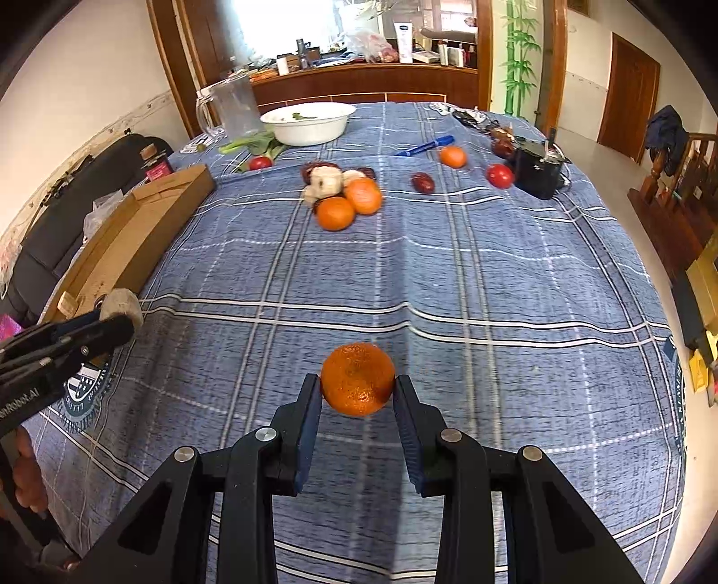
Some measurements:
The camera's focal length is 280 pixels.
(1) Depth of the spot at (313, 94) minus depth of the spot at (549, 418)?
[A] 65 cm
[B] 17 cm
[C] 33 cm
Solution: A
(2) Which is closer: the spot at (492, 219), the spot at (266, 321)?
[A] the spot at (266, 321)
[B] the spot at (492, 219)
Solution: A
(3) Quick one: depth of the spot at (349, 247)?
[A] 11 cm
[B] 23 cm
[C] 2 cm
[D] 5 cm
Solution: B
(4) In this image, is the spot at (405, 148) over 56 cm away from the camera?
[A] Yes
[B] No
Solution: B
(5) Estimate the distance that separates the spot at (549, 418) and the spot at (144, 378).
[A] 52 cm
[B] 17 cm
[C] 30 cm
[D] 10 cm
Solution: C
(6) Depth estimate for the spot at (144, 378), please.
[A] 17 cm
[B] 5 cm
[C] 7 cm
[D] 11 cm
Solution: A
